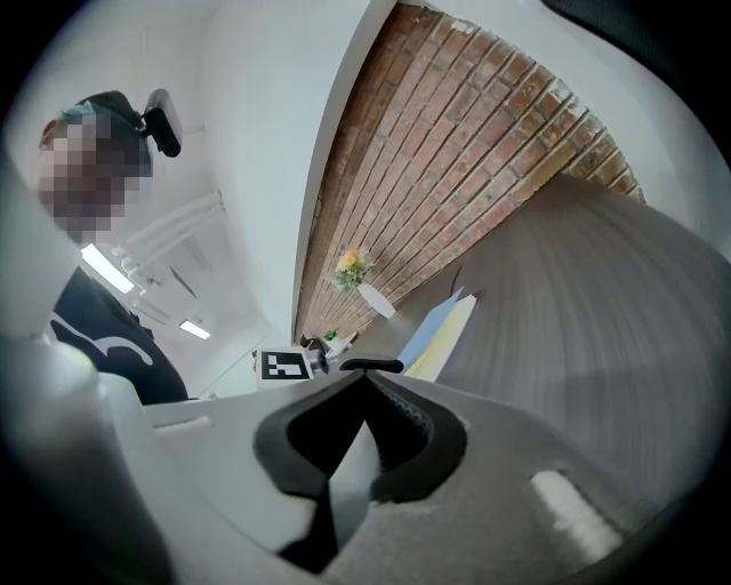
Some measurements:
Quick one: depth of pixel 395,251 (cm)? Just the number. 76.3
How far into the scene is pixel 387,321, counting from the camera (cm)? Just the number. 78.6
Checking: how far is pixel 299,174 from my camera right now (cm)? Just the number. 63.3
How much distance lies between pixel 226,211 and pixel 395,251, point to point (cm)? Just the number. 199.4
